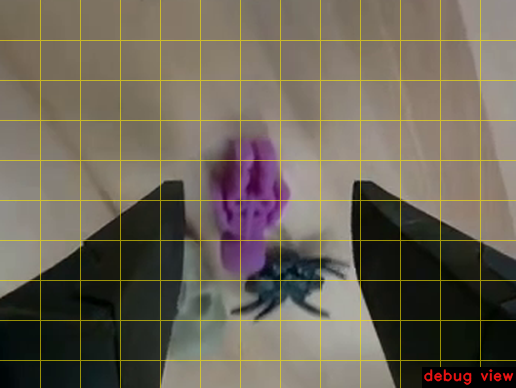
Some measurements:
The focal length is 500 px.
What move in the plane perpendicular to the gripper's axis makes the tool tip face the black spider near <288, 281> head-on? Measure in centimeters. 0.5 cm right and 3.2 cm down.
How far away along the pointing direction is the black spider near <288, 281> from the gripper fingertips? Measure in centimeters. 1.7 cm.
